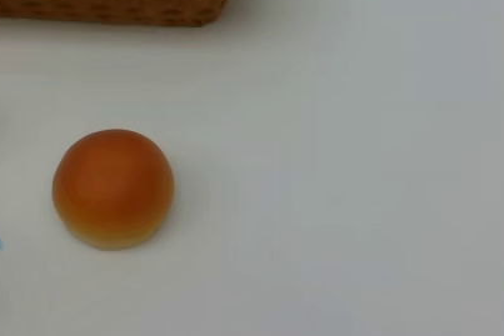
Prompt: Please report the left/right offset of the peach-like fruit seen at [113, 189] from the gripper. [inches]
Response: left 2.3 in

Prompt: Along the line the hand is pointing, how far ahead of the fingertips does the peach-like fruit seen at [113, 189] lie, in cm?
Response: 24.0 cm

